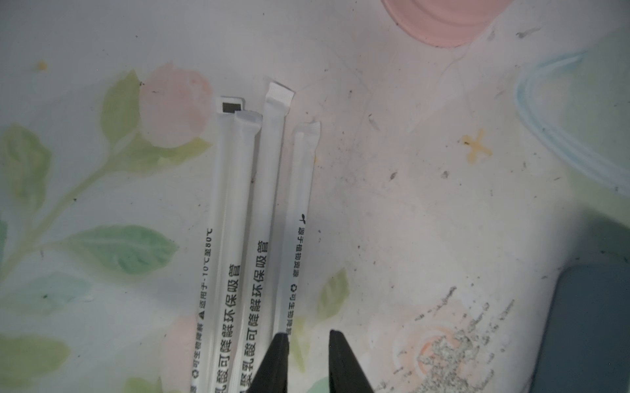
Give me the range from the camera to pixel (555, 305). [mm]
It's roughly 148 millimeters from the lens.
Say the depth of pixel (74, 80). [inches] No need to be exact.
Depth: 5 inches.
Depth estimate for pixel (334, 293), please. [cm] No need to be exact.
The depth is 13 centimeters.
